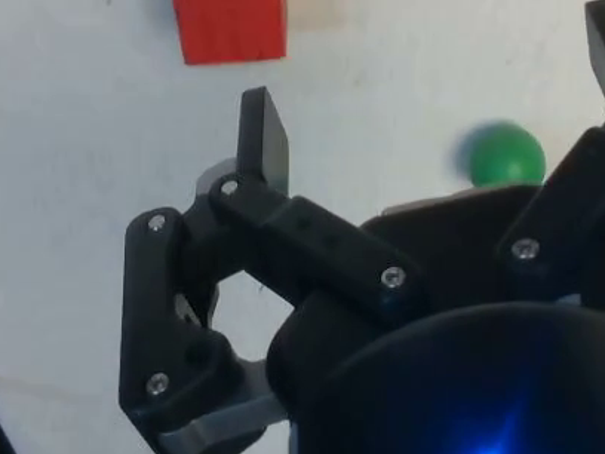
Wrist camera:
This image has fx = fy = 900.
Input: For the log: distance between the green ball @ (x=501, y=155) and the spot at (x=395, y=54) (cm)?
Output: 8.0
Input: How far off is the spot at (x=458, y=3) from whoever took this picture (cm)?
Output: 46.2
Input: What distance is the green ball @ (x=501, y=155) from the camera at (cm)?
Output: 49.1
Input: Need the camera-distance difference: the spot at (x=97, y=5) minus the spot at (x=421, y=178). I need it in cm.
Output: -7.7
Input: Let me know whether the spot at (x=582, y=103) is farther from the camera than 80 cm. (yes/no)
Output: no
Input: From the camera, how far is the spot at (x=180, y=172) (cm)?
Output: 54.2
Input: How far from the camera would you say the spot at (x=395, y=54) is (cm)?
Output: 48.3
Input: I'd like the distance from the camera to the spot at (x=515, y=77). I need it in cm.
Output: 49.3
